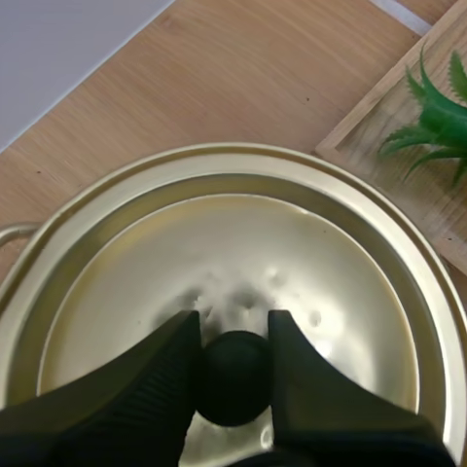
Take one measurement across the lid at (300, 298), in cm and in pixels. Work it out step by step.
Physical size ≈ 16.2 cm
Opposite edges: (11, 271), (464, 314)
Size in pixels = √((464 − 11)² + (314 − 271)²) = 455 px
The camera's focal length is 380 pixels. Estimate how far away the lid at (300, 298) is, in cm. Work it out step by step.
Depth = focal length × physical size / size in pixels = 380 × 16.2 / 455 = 13.5 cm
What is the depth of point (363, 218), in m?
0.142
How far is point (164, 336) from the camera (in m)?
0.103
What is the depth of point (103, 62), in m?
0.244
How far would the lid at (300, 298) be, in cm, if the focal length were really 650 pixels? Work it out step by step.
Depth = focal length × physical size / size in pixels = 650 × 16.2 / 455 = 23.1 cm
